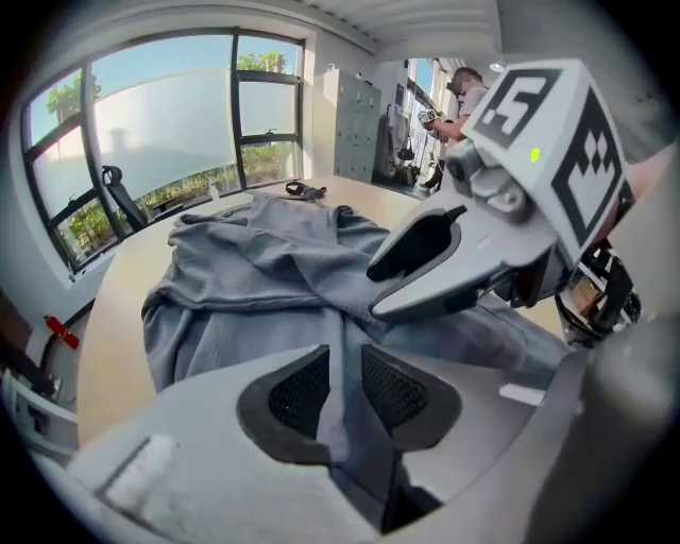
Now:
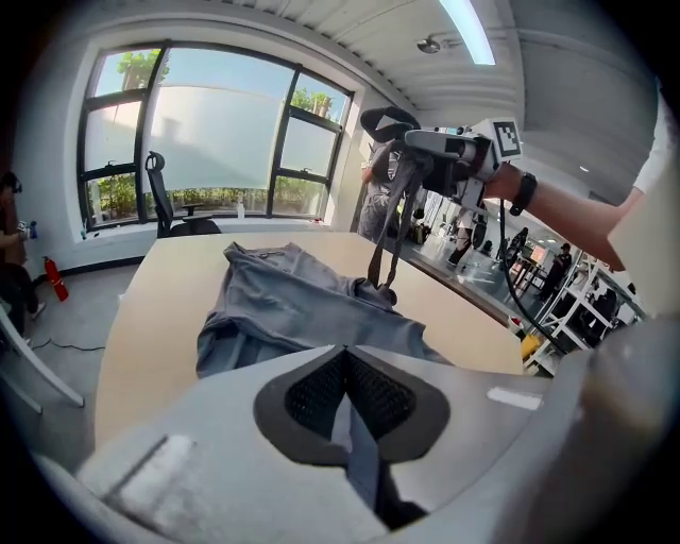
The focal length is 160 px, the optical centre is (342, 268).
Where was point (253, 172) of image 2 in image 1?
[216, 150]
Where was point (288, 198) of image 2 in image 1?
[262, 168]
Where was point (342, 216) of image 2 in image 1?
[321, 166]
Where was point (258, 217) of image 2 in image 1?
[234, 193]
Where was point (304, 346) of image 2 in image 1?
[269, 296]
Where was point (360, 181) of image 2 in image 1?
[333, 126]
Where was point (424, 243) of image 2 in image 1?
[415, 184]
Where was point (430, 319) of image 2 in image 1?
hidden
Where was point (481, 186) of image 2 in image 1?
moved
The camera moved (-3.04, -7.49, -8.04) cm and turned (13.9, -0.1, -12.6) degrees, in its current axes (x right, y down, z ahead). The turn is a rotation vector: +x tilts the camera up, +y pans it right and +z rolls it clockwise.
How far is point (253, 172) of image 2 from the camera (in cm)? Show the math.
In image 1: (216, 150)
Lens distortion: too large to triangulate
Depth by eye ≈ 172.2 cm
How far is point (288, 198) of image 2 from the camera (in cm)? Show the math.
In image 1: (262, 168)
Lens distortion: too large to triangulate
Depth by eye ≈ 219.3 cm
